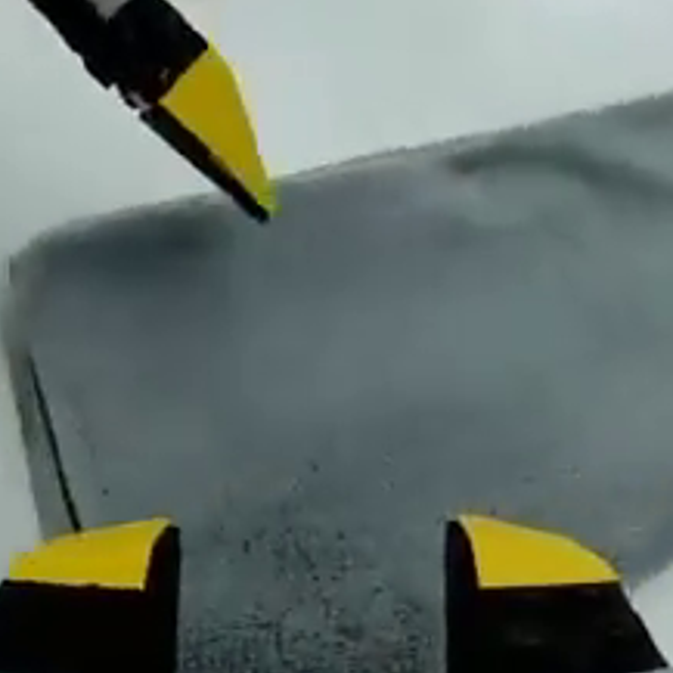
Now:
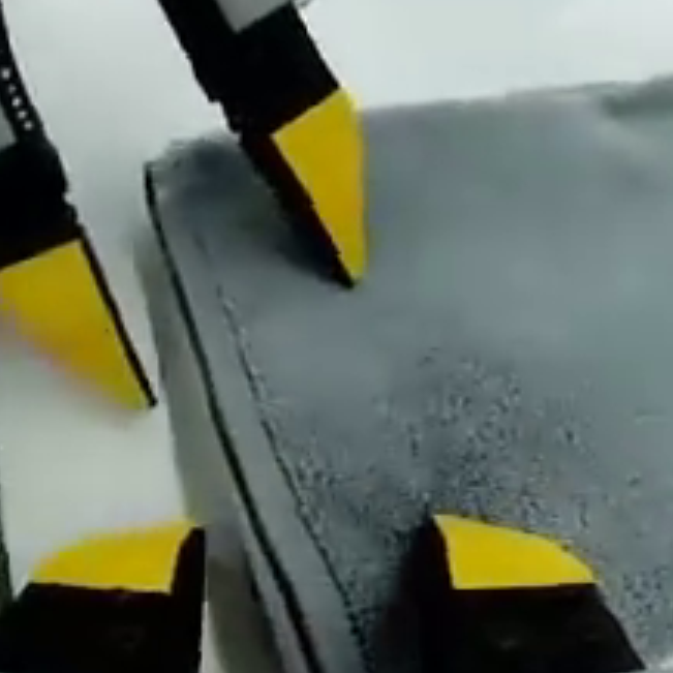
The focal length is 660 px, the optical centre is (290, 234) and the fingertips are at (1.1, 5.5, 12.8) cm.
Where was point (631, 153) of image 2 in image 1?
[481, 209]
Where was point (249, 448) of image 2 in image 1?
[87, 505]
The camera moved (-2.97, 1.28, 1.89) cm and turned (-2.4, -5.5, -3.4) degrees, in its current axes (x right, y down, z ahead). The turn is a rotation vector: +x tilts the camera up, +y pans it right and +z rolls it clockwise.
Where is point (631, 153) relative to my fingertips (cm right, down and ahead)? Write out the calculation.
Match in image 1: (481, 209)
Lens distortion: too large to triangulate
Estimated depth: about 20.9 cm
Right of the camera: about 12.0 cm
Down from the camera: about -2.8 cm
From the fingertips = (right, down, depth) - fingertips = (12.0, -2.8, 20.9) - (1.1, 5.5, 12.8) = (10.9, -8.3, 8.1) cm
Between the fingers? no
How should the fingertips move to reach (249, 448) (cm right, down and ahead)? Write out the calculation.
Match in image 1: (87, 505)
Lens distortion: too large to triangulate
Estimated depth: about 13.3 cm
Right of the camera: about -0.9 cm
Down from the camera: about 4.5 cm
From the fingertips = (right, down, depth) - fingertips = (-0.9, 4.5, 13.3) - (1.1, 5.5, 12.8) = (-2.0, -1.0, 0.5) cm
Between the fingers? maybe
